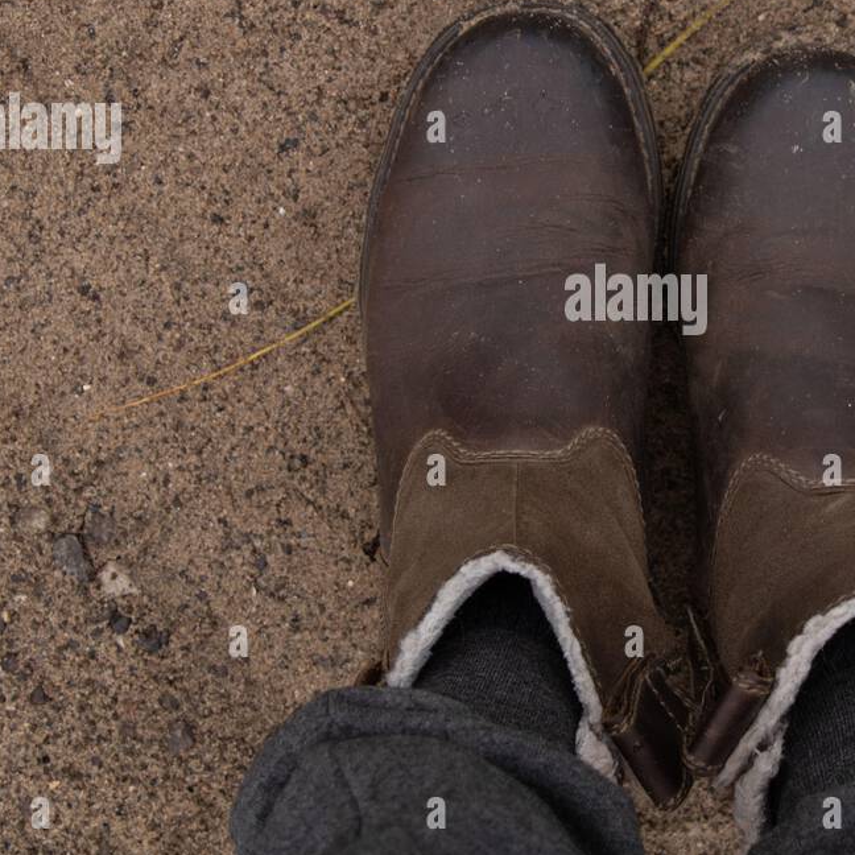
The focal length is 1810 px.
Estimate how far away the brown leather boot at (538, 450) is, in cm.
64.8
